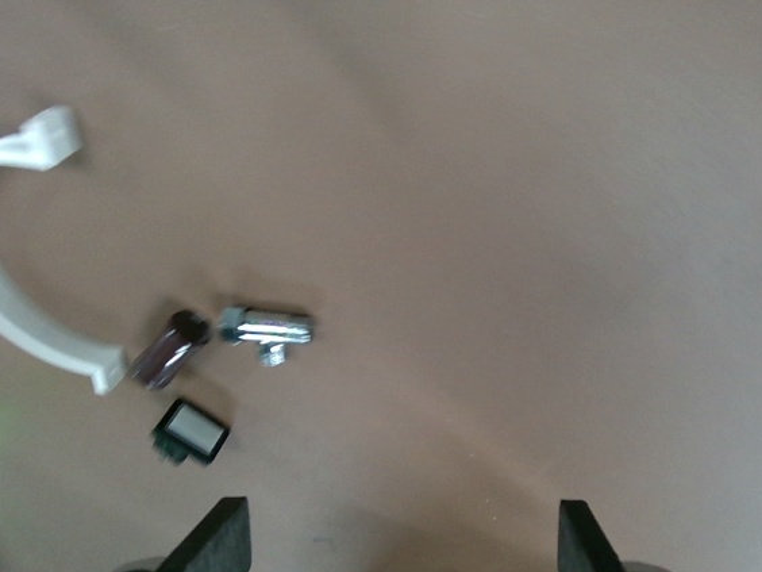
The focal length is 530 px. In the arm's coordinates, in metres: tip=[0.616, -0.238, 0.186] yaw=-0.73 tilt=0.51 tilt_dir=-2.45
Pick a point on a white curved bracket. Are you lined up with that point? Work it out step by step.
White curved bracket: at (29, 327)
Going straight down, the gripper lands at: (442, 260)
Error right in the image ~ -0.294 m
Error up in the image ~ -0.054 m
Image right, in the arm's axes = (cos(yaw), sin(yaw)) = (cos(-0.73), sin(-0.73)) = (0.745, -0.667)
Image up, in the arm's axes = (-sin(yaw), cos(yaw)) = (0.667, 0.745)
Move = error right * image right + error up * image up = -0.294 * (0.745, -0.667) + (-0.054) * (0.667, 0.745) = (-0.255, 0.156) m
Target = tip + move = (0.616, -0.238) + (-0.255, 0.156) = (0.361, -0.082) m
Length of the move = sqrt((-0.255)**2 + 0.156**2) = 0.299 m
Lined up (within 0.02 m)? 0.299 >= 0.02, so no
